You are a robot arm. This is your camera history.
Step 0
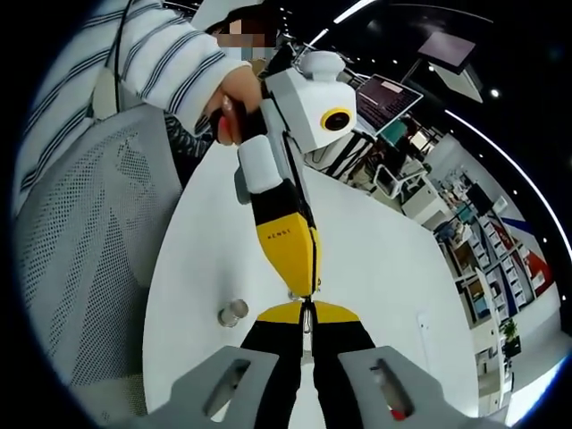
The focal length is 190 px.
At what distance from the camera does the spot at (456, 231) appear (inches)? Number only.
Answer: 116.2
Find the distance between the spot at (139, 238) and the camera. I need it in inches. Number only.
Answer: 7.5
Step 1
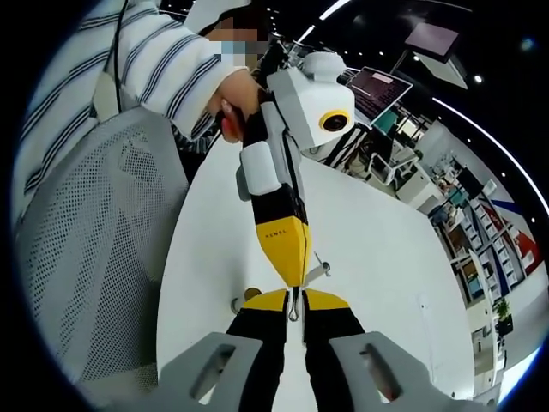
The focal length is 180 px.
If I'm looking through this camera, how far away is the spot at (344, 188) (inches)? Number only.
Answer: 20.9
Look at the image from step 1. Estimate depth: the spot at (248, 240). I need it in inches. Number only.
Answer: 10.8
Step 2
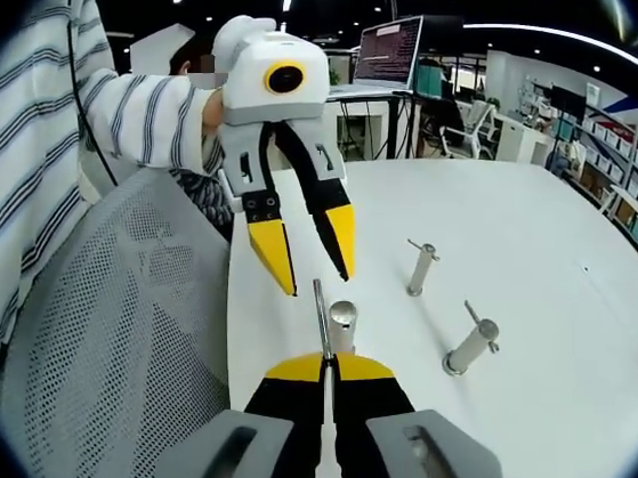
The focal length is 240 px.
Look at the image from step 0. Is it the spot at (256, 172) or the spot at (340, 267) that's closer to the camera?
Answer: spot at (256, 172)
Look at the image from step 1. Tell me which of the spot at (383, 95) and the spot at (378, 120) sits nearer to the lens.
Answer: spot at (383, 95)
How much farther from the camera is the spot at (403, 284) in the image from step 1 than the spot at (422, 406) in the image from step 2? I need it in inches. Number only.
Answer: 8.8
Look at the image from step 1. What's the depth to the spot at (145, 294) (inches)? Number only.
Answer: 6.6
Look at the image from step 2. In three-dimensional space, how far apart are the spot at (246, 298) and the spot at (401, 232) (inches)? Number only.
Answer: 8.9
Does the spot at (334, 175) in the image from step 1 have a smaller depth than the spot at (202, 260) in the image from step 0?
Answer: No.
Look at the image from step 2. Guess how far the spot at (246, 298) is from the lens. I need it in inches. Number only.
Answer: 9.9
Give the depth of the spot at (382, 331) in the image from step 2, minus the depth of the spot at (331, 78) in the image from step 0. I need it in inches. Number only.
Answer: 3.4
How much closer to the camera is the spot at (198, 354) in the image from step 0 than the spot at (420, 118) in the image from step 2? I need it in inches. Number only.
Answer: 73.3
